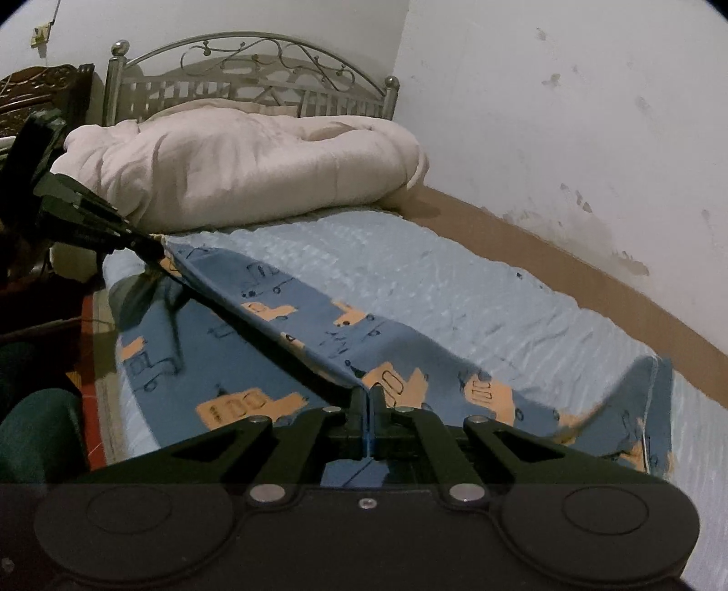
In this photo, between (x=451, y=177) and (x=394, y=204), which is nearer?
(x=394, y=204)

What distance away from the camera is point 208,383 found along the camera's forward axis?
211 mm

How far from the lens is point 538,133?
1.166m

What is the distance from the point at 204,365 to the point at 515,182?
1.465m

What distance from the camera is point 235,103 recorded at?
1.204 meters

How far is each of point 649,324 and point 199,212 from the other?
112.3cm

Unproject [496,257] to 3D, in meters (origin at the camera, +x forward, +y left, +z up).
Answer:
(0.882, -0.351, 0.154)

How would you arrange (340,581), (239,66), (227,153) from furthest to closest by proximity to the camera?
(239,66)
(227,153)
(340,581)

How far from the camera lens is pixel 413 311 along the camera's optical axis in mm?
415

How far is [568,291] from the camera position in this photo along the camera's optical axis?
0.785 m

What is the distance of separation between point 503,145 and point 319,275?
4.238ft

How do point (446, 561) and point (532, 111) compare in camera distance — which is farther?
point (532, 111)

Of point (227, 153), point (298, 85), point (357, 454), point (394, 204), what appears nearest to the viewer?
point (357, 454)

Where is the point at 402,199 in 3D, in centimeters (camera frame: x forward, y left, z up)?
(95.4, -9.8, 33.1)

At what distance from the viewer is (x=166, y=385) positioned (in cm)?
20.3

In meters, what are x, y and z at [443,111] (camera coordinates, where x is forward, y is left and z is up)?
(1.481, -0.381, 1.022)

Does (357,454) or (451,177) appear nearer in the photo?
(357,454)

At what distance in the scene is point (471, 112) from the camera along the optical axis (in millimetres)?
1374

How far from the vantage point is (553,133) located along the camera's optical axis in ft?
3.652

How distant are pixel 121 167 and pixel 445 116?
1.563m

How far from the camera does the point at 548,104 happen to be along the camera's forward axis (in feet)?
3.556

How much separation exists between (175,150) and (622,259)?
1.416 m

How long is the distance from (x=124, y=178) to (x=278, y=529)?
502 mm
